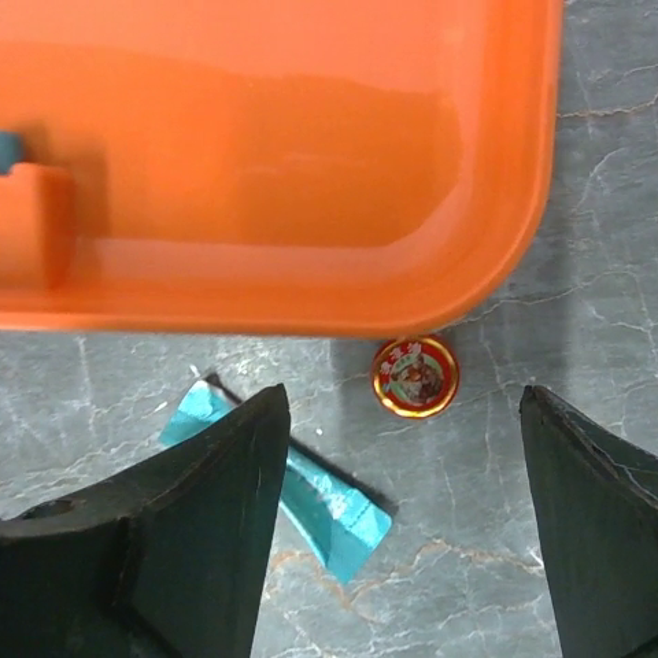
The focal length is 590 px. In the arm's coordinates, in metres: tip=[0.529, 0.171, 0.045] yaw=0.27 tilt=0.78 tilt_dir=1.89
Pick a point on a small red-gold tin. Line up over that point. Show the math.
Small red-gold tin: pixel (416, 376)
Where the gripper would land: (407, 380)
Gap right in the image ≈ 0.002 m
Gap up in the image ≈ 0.001 m
Image right, in the arm's axes = (cos(yaw), sin(yaw)) = (cos(0.27), sin(0.27)) = (0.964, 0.267)
Image up, in the arm's axes = (-sin(yaw), cos(yaw)) = (-0.267, 0.964)
Move = gap right × image right + gap up × image up = 0.002 × (0.964, 0.267) + 0.001 × (-0.267, 0.964) = (0.002, 0.001) m
New position = tip + move = (0.529, 0.171) + (0.002, 0.001) = (0.531, 0.172) m
Length of the move = √(0.002² + 0.001²) = 0.002 m
Already lined up (within 0.02 m)? 0.002 < 0.02, so yes
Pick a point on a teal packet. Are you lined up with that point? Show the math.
Teal packet: pixel (305, 483)
Where the gripper would land: (407, 380)
Gap right in the image ≈ -0.031 m
Gap up in the image ≈ -0.033 m
Image right, in the arm's axes = (cos(yaw), sin(yaw)) = (cos(0.27), sin(0.27)) = (0.964, 0.267)
Image up, in the arm's axes = (-sin(yaw), cos(yaw)) = (-0.267, 0.964)
Move = gap right × image right + gap up × image up = -0.031 × (0.964, 0.267) + (-0.033) × (-0.267, 0.964) = (-0.021, -0.040) m
New position = tip + move = (0.529, 0.171) + (-0.021, -0.040) = (0.508, 0.131) m
Length of the move = √((-0.021)² + (-0.040)²) = 0.045 m
Lined up (within 0.02 m)? 0.045 ≥ 0.02, so no
